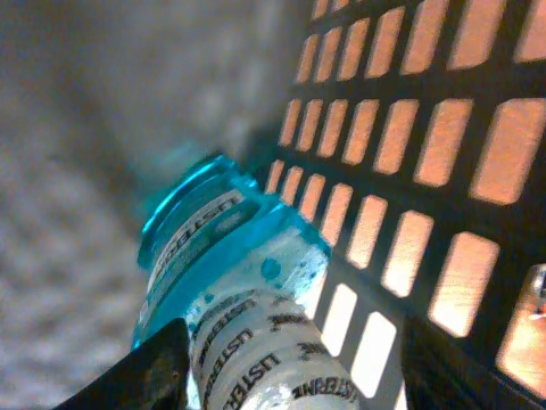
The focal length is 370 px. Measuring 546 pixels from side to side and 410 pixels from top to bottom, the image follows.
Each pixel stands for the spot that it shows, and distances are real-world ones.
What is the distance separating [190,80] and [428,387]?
7.72 inches

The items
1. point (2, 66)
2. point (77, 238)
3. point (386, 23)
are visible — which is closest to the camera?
point (386, 23)

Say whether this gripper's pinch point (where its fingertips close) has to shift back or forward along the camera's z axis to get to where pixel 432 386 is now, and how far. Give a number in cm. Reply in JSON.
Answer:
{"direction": "back", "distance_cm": 2.3}

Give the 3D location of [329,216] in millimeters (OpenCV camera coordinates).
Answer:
(25, 5, 160)

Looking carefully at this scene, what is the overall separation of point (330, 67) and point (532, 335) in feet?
1.330

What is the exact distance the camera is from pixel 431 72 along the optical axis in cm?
11.5

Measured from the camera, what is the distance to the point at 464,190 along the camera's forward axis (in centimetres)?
9.6

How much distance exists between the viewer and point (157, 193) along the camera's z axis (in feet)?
0.743

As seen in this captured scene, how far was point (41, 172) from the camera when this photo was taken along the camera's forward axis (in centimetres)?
20.8

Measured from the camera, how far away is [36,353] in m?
0.229

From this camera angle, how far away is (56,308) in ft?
0.742

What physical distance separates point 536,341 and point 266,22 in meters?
0.442

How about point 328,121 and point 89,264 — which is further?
point 89,264

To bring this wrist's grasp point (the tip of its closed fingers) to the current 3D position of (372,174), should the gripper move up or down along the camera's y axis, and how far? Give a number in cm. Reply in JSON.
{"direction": "up", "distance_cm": 4.5}

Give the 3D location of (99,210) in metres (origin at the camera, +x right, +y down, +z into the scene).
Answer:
(-0.100, 0.003, 0.220)

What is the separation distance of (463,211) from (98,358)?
236 millimetres

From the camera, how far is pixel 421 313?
0.333 ft

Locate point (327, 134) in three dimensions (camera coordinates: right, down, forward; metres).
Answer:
(0.026, -0.033, 0.174)

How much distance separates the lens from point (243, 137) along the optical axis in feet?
0.758

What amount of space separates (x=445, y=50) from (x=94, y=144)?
0.600 feet

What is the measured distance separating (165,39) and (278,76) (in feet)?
0.217

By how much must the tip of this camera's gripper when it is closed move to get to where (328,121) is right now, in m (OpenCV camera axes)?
(0.021, -0.074, 0.080)

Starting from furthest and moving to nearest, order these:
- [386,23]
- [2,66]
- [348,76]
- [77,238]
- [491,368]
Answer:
[77,238] → [2,66] → [348,76] → [386,23] → [491,368]

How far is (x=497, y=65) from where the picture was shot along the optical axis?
0.302ft

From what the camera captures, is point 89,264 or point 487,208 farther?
point 89,264

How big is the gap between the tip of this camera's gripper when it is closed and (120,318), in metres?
0.179
